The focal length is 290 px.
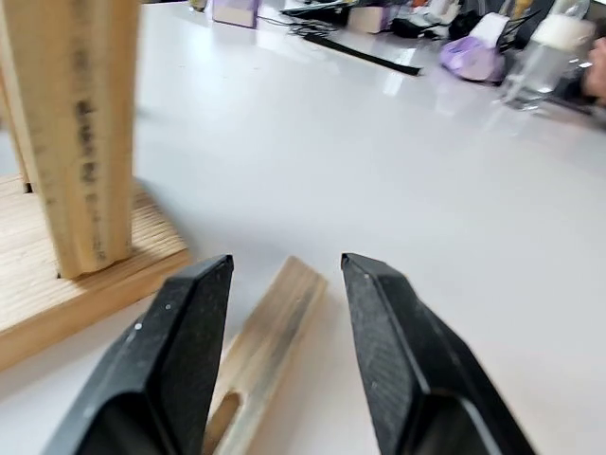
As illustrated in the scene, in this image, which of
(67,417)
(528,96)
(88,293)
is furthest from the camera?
(528,96)

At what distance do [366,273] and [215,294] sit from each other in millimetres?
44

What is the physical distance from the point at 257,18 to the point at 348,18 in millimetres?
294

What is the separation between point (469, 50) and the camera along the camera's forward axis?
0.617 metres

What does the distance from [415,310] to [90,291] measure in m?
0.161

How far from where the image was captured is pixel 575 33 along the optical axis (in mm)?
474

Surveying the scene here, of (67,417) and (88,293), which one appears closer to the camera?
(67,417)

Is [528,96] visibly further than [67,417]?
Yes

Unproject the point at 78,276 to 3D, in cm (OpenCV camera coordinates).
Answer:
(-11.8, 1.8, 15.6)

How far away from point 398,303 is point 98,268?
161mm

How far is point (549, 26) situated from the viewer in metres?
0.482

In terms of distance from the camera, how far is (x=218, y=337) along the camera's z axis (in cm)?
8.7

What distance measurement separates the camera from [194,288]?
0.071 metres

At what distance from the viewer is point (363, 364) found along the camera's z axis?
0.263 feet

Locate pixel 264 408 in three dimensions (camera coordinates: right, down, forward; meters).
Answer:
(-0.016, 0.077, 0.136)

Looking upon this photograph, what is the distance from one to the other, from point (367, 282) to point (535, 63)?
692mm

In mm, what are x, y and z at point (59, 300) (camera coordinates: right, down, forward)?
(-120, 28, 145)

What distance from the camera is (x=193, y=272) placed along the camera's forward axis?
0.260 ft

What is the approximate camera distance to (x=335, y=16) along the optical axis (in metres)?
0.822

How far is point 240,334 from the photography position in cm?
15.7

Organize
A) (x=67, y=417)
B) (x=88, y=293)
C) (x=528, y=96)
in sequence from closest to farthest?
(x=67, y=417), (x=88, y=293), (x=528, y=96)

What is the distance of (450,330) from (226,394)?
11.3 centimetres
